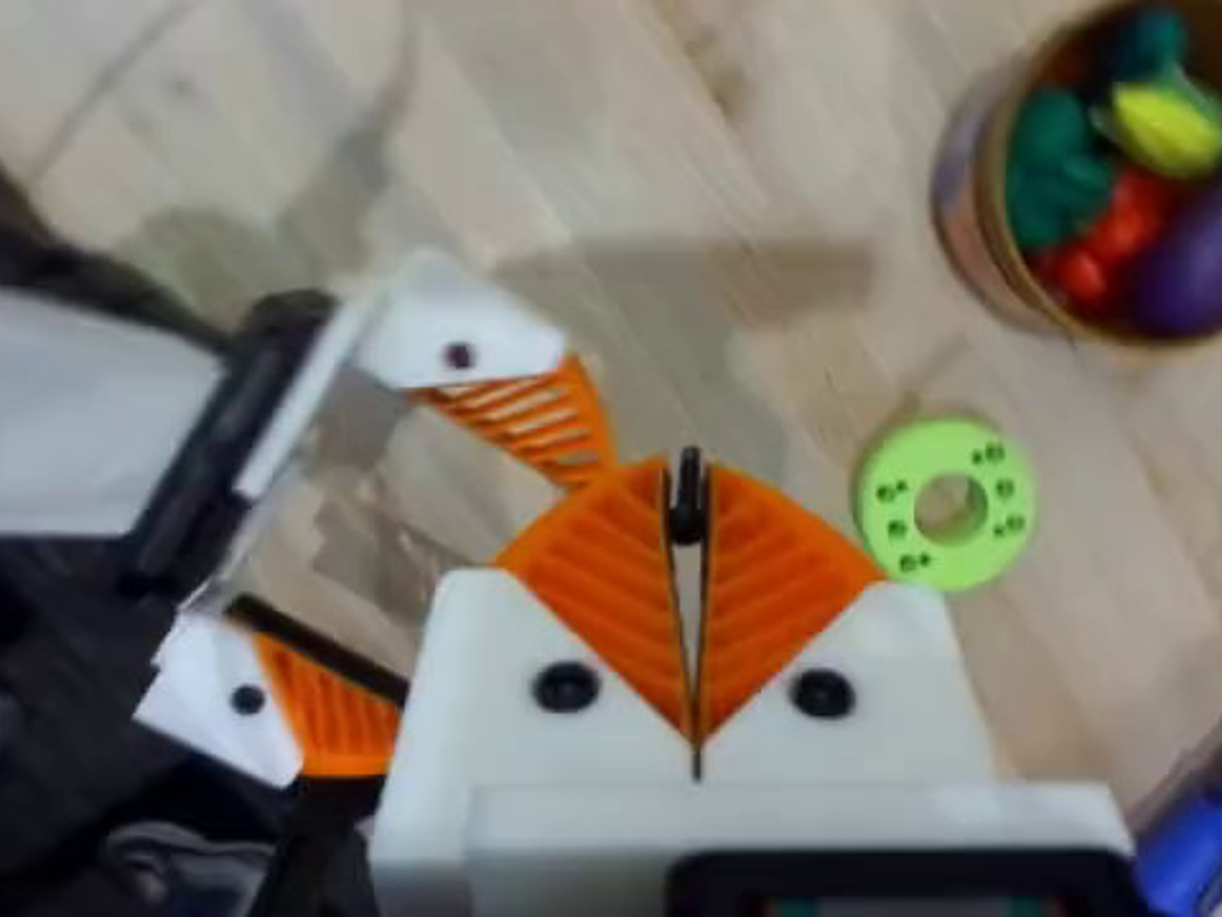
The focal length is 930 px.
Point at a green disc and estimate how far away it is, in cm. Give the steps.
Pixel: (950, 559)
Edge pixels: (854, 505), (1034, 505)
Size in the image = 1034 − 854 = 180 px
True size ≈ 9.1 cm
Distance from the camera = focal length × true size ÷ size in the image = 930 × 9.1 ÷ 180 = 47.0 cm
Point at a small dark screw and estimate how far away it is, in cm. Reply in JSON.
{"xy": [566, 683], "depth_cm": 14.1}
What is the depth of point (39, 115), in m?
0.413
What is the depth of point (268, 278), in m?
0.435
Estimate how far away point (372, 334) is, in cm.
26.5
